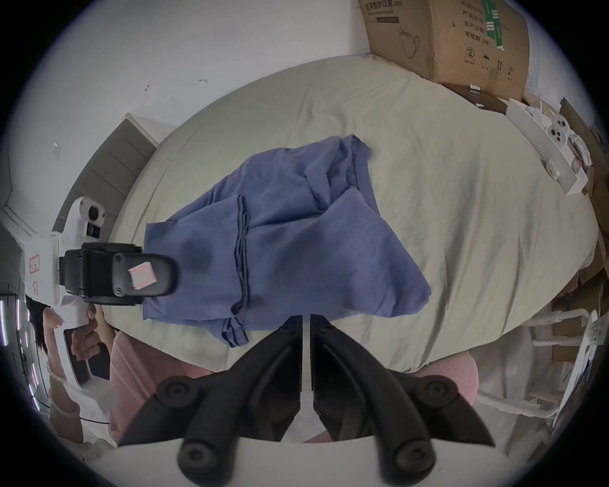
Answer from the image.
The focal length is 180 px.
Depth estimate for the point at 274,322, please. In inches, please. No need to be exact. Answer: The point at 274,322 sits about 6 in away.
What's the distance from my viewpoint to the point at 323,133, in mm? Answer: Approximately 271 mm.
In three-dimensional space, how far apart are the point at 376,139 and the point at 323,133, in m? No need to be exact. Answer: Around 0.09 m, point to point.
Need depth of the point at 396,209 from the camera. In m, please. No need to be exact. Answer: Close to 0.18 m.
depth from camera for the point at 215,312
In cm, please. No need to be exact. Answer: Estimated at 18 cm.
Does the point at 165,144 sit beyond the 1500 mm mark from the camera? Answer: nope
